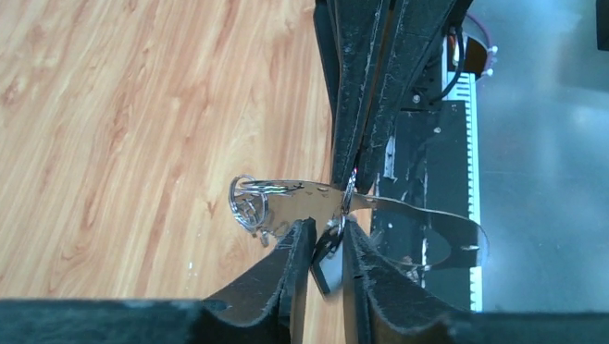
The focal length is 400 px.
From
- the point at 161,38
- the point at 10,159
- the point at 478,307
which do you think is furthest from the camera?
the point at 161,38

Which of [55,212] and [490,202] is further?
[55,212]

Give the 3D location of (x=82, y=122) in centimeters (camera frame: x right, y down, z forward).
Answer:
(-31.8, -7.1, 59.4)

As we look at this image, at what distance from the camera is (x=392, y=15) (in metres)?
0.109

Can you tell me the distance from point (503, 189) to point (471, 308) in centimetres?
15.7

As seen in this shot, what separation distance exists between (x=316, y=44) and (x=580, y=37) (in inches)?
15.79

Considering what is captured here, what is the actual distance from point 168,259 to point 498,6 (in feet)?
2.008

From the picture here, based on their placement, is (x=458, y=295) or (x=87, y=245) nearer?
(x=458, y=295)

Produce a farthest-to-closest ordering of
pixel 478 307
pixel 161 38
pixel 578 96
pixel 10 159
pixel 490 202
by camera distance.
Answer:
pixel 161 38, pixel 10 159, pixel 578 96, pixel 490 202, pixel 478 307

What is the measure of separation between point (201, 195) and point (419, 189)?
28.1cm

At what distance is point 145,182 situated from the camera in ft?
1.782

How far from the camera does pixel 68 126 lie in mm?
593

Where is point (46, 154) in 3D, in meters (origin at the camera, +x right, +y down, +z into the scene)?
(-0.358, -0.023, 0.575)

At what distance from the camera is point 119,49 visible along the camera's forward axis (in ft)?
2.123

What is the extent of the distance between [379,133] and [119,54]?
0.629 m

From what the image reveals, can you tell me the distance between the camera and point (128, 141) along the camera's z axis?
1.878 feet

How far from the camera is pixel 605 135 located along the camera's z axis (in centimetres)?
50.8

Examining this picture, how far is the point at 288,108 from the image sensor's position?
57.3cm

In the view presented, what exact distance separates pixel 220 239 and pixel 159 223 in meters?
0.084

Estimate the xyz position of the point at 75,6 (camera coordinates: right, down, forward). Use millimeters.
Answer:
(-384, -279, 697)

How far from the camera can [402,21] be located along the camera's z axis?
109 millimetres

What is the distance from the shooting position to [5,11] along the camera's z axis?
0.705 meters

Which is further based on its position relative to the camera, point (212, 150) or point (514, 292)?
point (212, 150)
